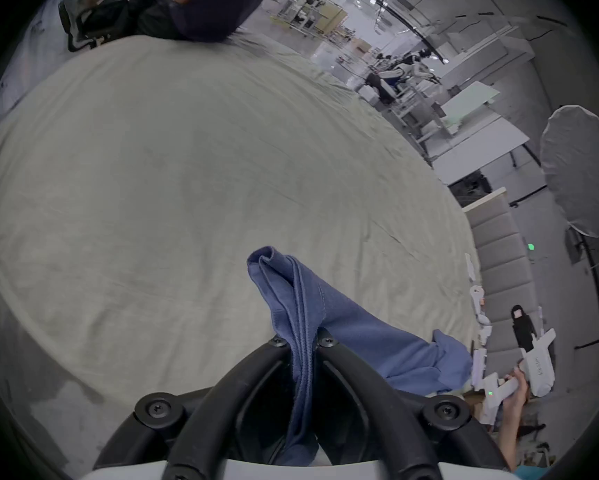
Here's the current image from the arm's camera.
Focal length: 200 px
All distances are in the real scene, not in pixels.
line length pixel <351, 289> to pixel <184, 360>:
23.1 centimetres
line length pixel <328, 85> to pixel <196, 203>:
67.5 centimetres
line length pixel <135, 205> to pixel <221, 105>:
23.4 centimetres
